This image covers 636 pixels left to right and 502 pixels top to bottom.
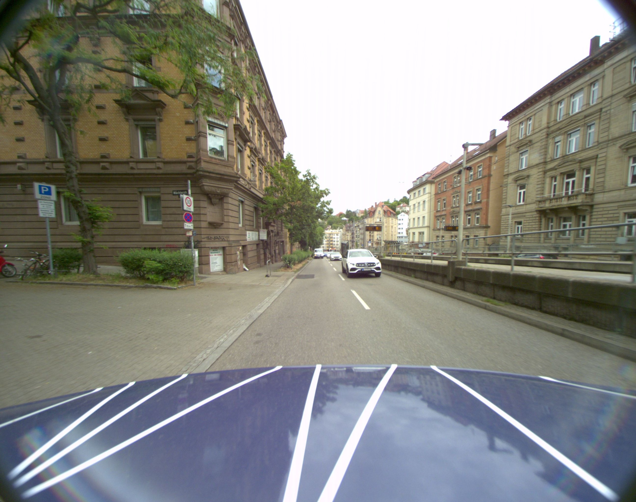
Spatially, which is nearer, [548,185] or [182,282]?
[182,282]

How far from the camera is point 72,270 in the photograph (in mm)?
8941

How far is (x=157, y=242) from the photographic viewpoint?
12.2 metres

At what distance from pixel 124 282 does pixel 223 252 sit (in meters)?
4.98

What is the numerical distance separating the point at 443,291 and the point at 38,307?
38.9 ft

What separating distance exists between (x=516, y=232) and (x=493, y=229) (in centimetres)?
490

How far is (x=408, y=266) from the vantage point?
11140mm

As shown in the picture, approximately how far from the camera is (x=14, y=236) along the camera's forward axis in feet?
40.1

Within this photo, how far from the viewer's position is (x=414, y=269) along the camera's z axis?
1052 centimetres

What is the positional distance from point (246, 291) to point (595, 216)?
28368 millimetres

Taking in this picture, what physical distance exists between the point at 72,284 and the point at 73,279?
442 millimetres

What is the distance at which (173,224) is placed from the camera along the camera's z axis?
477 inches

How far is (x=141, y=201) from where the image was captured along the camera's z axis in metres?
12.3

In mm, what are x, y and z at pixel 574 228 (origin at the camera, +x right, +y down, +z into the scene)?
(23476, -2297, 20519)

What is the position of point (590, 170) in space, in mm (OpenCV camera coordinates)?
(23464, -7137, 19295)

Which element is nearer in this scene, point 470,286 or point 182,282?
point 470,286

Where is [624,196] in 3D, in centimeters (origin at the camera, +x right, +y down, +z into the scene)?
(2329, -431, 1707)

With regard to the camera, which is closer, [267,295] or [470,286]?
[470,286]

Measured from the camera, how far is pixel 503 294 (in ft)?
17.7

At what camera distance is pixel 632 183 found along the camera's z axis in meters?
18.0

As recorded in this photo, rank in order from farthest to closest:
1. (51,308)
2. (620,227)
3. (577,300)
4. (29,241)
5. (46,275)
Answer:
1. (620,227)
2. (29,241)
3. (46,275)
4. (51,308)
5. (577,300)

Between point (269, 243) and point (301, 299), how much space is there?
1477cm

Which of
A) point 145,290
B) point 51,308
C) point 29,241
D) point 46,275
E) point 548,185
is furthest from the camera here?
point 548,185
